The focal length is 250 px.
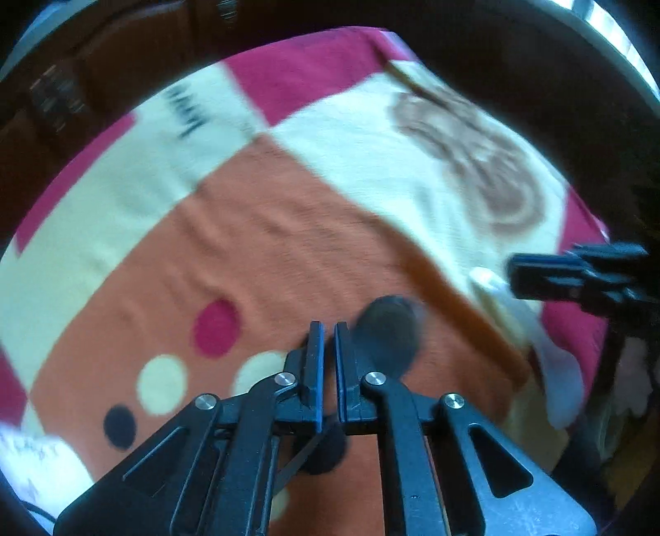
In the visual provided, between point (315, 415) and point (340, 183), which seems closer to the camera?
point (315, 415)

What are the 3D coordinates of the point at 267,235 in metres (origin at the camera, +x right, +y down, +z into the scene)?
(-0.036, -0.021, 0.153)

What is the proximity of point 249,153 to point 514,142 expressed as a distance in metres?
0.28

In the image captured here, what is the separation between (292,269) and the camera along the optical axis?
0.475ft

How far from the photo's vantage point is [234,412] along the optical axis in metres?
0.07

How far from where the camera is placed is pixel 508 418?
10.7cm

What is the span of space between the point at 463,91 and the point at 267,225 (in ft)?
1.09

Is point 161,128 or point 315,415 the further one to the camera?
point 161,128

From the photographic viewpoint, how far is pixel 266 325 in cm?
13.2

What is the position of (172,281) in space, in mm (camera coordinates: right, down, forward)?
(-96, 7, 139)

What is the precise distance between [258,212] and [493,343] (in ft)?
0.55

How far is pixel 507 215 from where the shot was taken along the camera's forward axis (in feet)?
0.54

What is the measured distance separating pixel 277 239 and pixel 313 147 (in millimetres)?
85

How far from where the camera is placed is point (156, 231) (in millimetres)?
150

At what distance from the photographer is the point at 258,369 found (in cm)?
12.2

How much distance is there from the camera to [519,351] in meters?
0.12

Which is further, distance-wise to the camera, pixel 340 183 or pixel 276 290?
pixel 340 183

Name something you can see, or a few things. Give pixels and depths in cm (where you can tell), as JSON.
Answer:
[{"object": "white spoon", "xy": [553, 371]}, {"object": "white paper cup", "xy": [33, 462]}, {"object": "metal spoon", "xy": [388, 334], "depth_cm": 12.8}]
